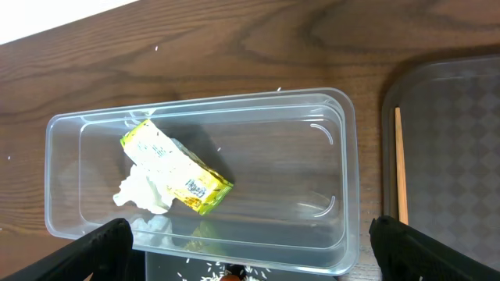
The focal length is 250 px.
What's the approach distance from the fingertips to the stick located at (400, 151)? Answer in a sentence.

Measured along the approach axis, the fingertips are short of the stick located at (400, 151) by 0.146 m.

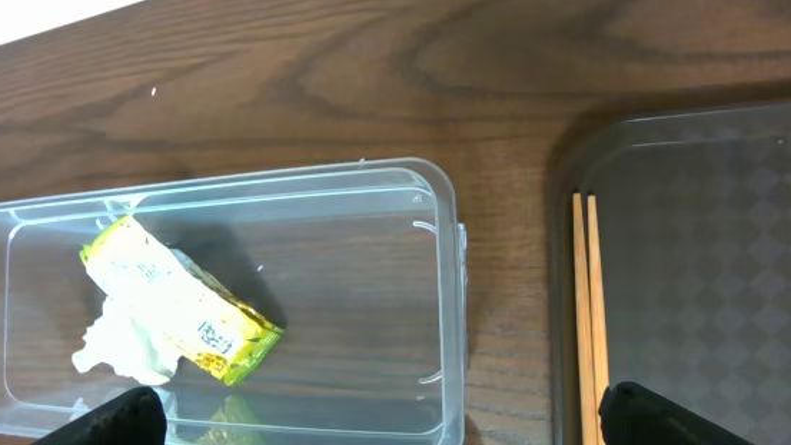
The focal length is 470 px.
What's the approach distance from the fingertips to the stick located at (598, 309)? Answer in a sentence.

Measured along the approach axis, the fingertips are short of the stick located at (598, 309) by 0.143 m.

